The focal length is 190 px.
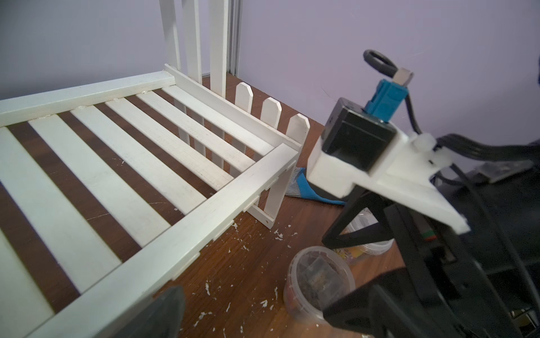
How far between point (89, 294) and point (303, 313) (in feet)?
0.584

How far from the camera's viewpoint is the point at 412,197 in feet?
0.348

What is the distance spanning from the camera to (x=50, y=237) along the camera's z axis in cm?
10.8

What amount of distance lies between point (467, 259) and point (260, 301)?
7.83 inches

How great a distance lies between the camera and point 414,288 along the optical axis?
0.098 metres

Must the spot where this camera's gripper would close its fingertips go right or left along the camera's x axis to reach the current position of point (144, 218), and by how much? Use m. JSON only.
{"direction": "left", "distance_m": 0.084}

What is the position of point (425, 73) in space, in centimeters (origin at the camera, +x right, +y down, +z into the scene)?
(33.5, -22.4, 41.1)

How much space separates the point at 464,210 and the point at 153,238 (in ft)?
0.620

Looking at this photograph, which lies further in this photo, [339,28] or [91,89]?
[339,28]

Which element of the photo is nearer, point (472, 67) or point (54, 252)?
point (54, 252)

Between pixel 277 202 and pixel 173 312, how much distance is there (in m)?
0.189

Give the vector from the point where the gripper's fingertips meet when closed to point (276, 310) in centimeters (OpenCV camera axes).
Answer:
(0.7, 9.0, 13.0)

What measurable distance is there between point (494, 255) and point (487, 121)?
18.50 inches

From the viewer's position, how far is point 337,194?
0.115m

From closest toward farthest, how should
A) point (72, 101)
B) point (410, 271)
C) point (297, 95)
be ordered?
1. point (410, 271)
2. point (72, 101)
3. point (297, 95)

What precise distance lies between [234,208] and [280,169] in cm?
6.0

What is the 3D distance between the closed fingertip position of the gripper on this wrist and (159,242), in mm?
67

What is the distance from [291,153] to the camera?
0.189m

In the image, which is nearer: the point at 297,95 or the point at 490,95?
the point at 490,95

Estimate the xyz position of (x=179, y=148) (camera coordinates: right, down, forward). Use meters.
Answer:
(-0.087, -0.031, 0.181)

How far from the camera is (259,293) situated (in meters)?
0.233

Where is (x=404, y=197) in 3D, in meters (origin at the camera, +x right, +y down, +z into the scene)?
(0.075, 0.007, 0.106)

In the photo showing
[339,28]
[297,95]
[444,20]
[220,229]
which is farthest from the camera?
[297,95]

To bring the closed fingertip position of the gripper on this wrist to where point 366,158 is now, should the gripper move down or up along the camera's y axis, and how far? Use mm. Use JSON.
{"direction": "up", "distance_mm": 63}

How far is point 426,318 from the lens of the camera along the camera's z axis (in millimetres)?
93

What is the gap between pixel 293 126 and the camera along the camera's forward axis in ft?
0.617

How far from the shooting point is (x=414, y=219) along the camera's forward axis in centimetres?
12.1
